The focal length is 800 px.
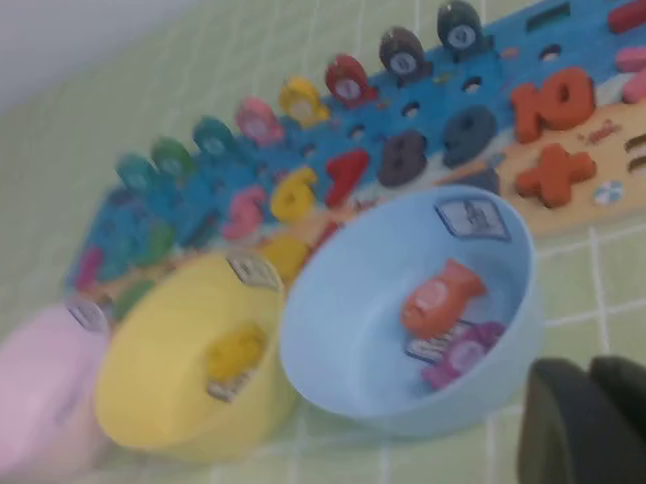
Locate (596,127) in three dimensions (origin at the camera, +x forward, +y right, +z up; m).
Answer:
(0.389, 0.127, 0.053)

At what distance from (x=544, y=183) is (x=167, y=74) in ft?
1.524

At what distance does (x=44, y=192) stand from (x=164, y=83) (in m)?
0.152

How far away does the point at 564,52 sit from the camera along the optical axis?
1.441ft

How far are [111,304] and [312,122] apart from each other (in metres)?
0.186

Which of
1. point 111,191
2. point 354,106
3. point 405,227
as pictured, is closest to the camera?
point 405,227

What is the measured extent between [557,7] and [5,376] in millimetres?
403

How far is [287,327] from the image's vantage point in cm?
35.8

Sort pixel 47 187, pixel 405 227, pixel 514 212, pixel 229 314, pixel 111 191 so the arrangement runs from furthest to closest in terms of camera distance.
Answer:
pixel 47 187, pixel 111 191, pixel 229 314, pixel 405 227, pixel 514 212

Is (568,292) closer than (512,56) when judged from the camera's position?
Yes

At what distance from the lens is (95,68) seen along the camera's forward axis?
0.868 meters

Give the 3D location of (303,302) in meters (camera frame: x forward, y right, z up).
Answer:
(0.372, -0.009, -0.028)

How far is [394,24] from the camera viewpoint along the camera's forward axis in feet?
1.844

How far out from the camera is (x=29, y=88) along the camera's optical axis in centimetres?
94.0

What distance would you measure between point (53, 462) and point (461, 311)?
24.6 centimetres

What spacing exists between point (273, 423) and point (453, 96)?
21.1cm

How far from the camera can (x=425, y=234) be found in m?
0.378

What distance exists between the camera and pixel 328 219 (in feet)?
1.509

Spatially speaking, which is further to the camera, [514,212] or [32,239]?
[32,239]

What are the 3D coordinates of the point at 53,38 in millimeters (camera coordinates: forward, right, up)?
(882, -296, 225)

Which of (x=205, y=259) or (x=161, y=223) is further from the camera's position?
(x=161, y=223)

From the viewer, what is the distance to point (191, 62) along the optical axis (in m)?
0.731

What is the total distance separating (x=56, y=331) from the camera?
1.714 feet
